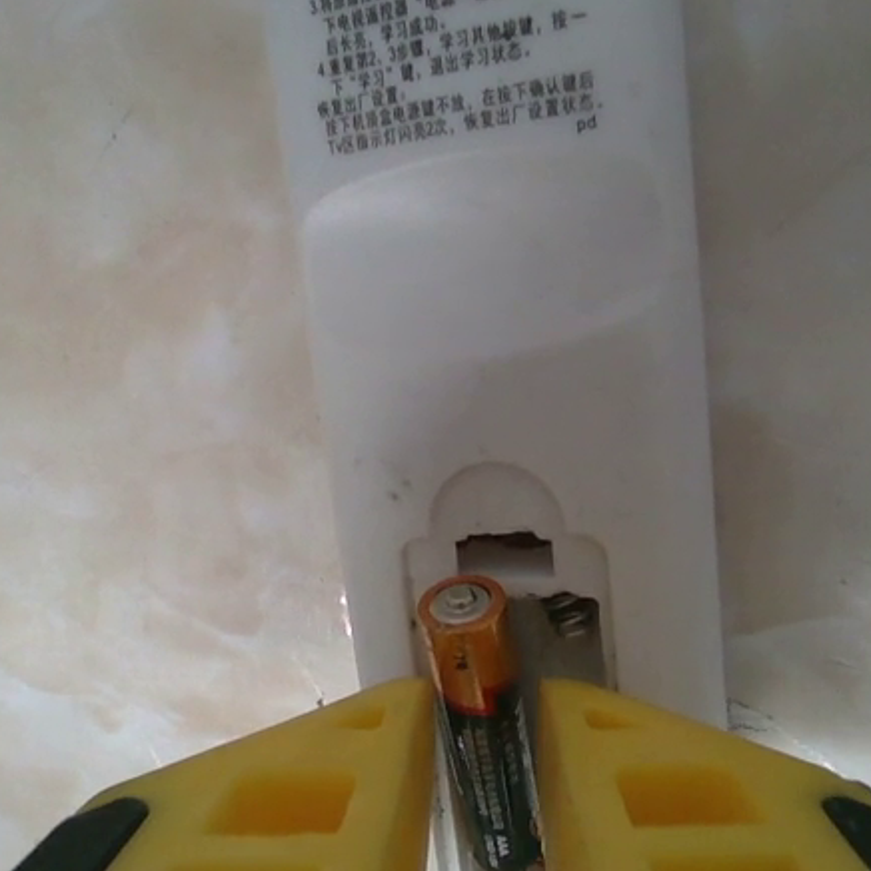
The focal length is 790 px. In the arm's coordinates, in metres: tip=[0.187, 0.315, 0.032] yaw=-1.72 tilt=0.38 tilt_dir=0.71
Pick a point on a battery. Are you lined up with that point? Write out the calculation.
Battery: at (462, 610)
Where the gripper would land: (487, 716)
Gap right in the image ≈ -0.003 m
Gap up in the image ≈ 0.014 m
Image right, in the arm's axes = (cos(yaw), sin(yaw)) = (cos(-1.72), sin(-1.72)) = (-0.149, -0.989)
Image up, in the arm's axes = (-sin(yaw), cos(yaw)) = (0.989, -0.149)
Move = gap right * image right + gap up * image up = -0.003 * (-0.149, -0.989) + 0.014 * (0.989, -0.149) = (0.014, 0.001) m
Target = tip + move = (0.187, 0.315) + (0.014, 0.001) = (0.201, 0.316) m
Length of the move = sqrt(0.014^2 + 0.001^2) = 0.014 m
Lined up (within 0.02 m)? 0.014 < 0.02, so yes
